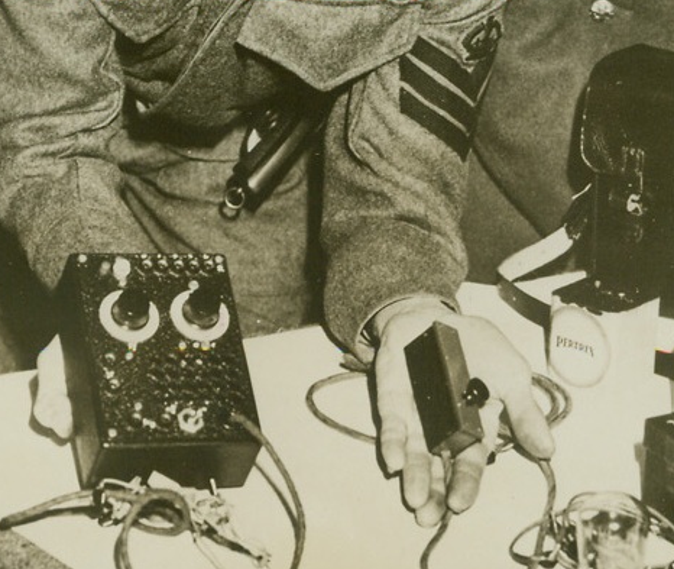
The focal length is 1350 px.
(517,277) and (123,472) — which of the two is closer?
(123,472)

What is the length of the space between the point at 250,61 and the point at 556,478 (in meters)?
0.62

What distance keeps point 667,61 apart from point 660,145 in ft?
0.37

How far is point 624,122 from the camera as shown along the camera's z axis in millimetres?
1349

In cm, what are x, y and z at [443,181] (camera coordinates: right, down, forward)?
(11, -10, 137)

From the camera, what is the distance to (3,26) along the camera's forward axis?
1.29 m

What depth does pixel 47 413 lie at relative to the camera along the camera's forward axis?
104 cm

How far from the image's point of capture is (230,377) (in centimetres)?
99

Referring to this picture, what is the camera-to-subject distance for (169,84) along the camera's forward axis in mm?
1483

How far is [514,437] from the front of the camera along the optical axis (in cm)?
110

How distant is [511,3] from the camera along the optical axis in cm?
178

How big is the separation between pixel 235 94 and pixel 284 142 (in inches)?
4.0

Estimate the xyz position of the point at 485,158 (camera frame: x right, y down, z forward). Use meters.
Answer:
(0.21, -0.17, 1.86)

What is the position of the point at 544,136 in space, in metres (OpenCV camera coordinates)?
(0.27, -0.19, 1.76)

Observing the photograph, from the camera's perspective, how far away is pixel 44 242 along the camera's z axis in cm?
122

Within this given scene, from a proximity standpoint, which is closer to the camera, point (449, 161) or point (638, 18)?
point (449, 161)

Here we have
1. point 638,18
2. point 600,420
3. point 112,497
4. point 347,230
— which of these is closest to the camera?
point 112,497

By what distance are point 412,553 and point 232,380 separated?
18cm

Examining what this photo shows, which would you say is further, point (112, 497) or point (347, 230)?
point (347, 230)

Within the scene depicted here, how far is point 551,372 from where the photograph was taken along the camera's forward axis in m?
1.22

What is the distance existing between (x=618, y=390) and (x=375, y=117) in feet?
1.25

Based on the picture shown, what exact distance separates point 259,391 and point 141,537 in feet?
0.81

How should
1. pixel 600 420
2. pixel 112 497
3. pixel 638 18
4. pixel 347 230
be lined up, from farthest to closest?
pixel 638 18 > pixel 347 230 > pixel 600 420 > pixel 112 497
